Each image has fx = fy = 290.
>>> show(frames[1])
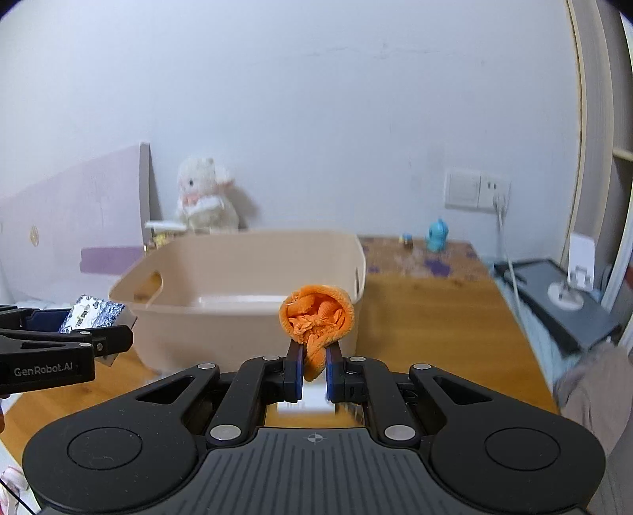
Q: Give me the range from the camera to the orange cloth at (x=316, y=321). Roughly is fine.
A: The depth is 126 millimeters.
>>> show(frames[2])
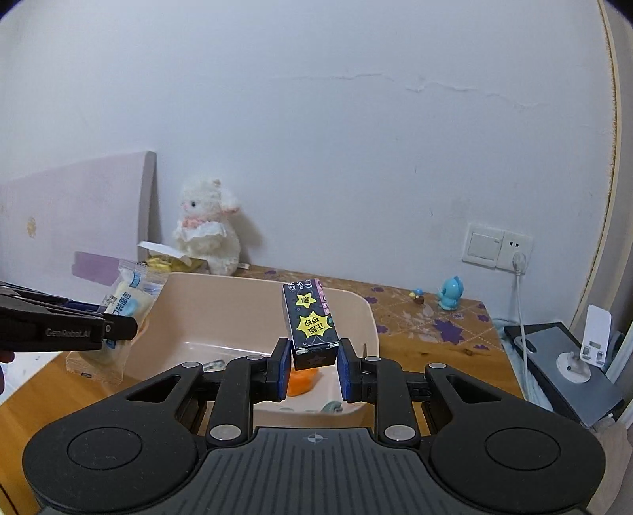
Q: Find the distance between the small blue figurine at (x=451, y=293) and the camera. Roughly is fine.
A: 553 millimeters, roughly.
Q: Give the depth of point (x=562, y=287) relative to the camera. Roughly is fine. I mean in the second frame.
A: Somewhere near 548 millimeters.
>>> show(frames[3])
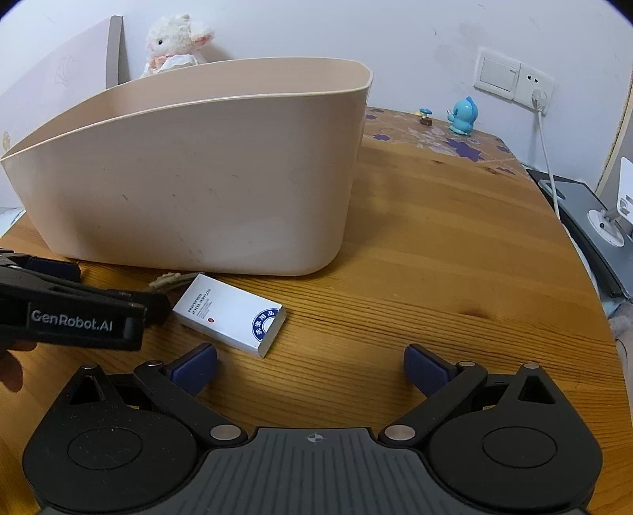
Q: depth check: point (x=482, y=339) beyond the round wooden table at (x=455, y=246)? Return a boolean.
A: False
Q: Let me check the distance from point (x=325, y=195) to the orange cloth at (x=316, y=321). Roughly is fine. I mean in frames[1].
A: Around 601 millimeters.
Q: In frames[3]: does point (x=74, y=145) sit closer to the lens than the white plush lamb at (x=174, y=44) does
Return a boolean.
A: True
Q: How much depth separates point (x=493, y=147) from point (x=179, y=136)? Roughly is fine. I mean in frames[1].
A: The gap is 120 millimeters.
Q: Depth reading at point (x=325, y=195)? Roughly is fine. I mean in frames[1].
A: Estimated at 686 millimeters.
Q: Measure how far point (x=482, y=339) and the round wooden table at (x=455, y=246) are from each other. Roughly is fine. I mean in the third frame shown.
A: It's about 88 millimeters.
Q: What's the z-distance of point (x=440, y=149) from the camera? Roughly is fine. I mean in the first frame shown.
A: The camera is 576 millimeters from point (x=440, y=149).
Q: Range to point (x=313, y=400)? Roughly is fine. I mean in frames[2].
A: Its depth is about 346 millimeters.
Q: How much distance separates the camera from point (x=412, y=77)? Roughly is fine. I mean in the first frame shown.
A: It's roughly 507 millimeters from the lens.
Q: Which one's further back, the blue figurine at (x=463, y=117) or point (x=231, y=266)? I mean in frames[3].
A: Probably the blue figurine at (x=463, y=117).
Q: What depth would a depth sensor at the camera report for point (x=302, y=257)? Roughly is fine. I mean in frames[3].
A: Point (x=302, y=257) sits about 167 millimeters away.
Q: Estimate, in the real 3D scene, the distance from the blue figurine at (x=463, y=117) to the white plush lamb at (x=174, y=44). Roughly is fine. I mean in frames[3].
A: ~532 millimeters
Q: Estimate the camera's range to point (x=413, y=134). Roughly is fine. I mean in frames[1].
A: Its depth is about 574 millimeters.
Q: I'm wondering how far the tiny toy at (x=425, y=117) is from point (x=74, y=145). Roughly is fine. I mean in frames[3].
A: ~512 millimeters
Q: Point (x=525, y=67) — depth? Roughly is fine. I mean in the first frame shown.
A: I'd estimate 415 millimeters.
